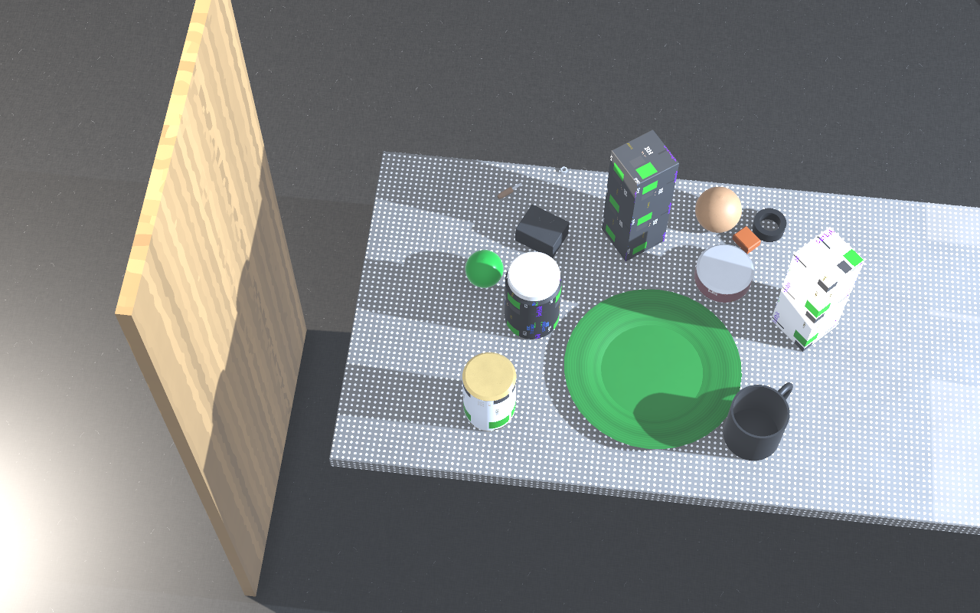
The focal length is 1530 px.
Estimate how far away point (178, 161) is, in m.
1.947
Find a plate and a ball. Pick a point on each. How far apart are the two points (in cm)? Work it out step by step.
Plate: at (652, 368), depth ≈ 222.1 cm
Ball: at (718, 209), depth ≈ 227.7 cm
Offset in the image plane ≈ 25.6 cm
Depth offset = 227.7 - 222.1 = 5.6 cm
Distance = √(offset in the image plane² + depth offset²) = √(25.6² + 5.6²) = 26.2 cm
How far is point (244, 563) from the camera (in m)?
2.629
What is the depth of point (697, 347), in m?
2.236
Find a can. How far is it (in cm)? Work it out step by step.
Pixel: (723, 273)
Edge pixels: (717, 301), (731, 245)
Size in pixels = √((731 - 717)² + (301 - 245)²) = 58 px
Physical size ≈ 9.0 cm
Distance from the camera = focal length × physical size / size in pixels = 1530 × 9.0 / 58 = 237.4 cm
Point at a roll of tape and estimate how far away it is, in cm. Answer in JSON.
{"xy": [770, 216], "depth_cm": 233.6}
